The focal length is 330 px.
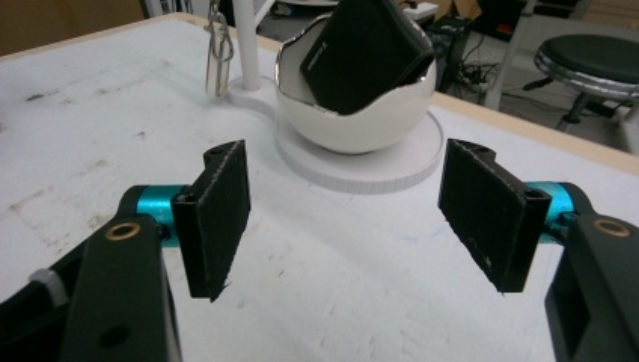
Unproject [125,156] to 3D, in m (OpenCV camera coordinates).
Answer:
(-0.182, -0.023, 0.307)

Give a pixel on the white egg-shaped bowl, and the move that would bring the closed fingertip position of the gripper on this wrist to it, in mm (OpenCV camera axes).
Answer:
[354, 119], offset (17, -51, 126)

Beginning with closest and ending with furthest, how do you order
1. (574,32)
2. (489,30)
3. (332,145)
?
(332,145) < (574,32) < (489,30)

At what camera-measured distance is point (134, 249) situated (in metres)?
0.06

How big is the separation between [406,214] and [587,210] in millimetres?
180

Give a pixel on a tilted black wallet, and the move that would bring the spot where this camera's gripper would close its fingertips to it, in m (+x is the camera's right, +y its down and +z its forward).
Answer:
(365,52), offset (0.027, -0.106, 0.140)

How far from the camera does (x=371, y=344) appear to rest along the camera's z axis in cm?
18.5

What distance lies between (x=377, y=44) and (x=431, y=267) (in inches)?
6.51

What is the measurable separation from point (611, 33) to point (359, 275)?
1.75 meters

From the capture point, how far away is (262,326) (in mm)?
192

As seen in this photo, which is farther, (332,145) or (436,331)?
(332,145)

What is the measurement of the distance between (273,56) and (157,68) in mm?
163

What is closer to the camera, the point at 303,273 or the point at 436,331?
the point at 436,331

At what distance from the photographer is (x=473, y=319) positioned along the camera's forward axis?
0.20 m

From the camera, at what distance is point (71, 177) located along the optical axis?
0.930ft

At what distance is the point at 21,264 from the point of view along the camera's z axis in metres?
0.22

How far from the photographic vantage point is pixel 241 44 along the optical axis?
1.150ft

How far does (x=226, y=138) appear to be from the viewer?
33.2 centimetres

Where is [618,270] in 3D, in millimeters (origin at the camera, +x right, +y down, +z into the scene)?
(53, 16, 58)
